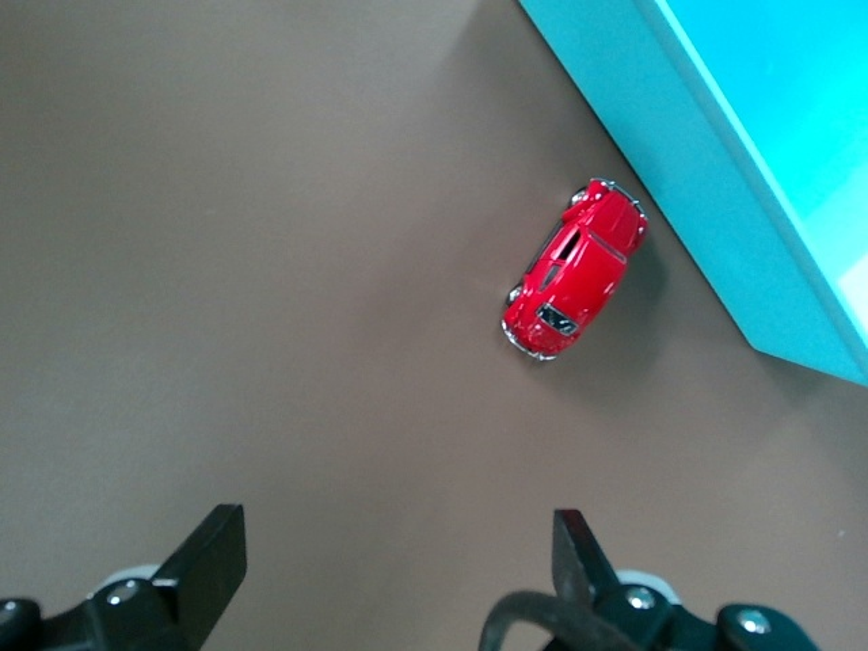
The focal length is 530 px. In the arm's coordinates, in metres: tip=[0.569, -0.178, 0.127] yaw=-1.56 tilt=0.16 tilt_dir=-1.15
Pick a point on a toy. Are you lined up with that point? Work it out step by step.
Toy: pixel (575, 269)
Spot straight below the gripper: (384, 432)
Offset right in the picture ≈ 0.093 m
Offset up in the picture ≈ 0.081 m
Picture right, in the arm's axes = (cos(yaw), sin(yaw)) = (cos(-1.56), sin(-1.56)) = (0.011, -1.000)
Picture up, in the arm's axes = (-sin(yaw), cos(yaw)) = (1.000, 0.011)
Move = offset right × picture right + offset up × picture up = 0.093 × (0.011, -1.000) + 0.081 × (1.000, 0.011) = (0.082, -0.092) m
New position = tip + move = (0.569, -0.178) + (0.082, -0.092) = (0.651, -0.270) m
Distance to move = √(0.082² + (-0.092)²) = 0.123 m
Lined up (within 0.02 m)? 0.123 ≥ 0.02, so no
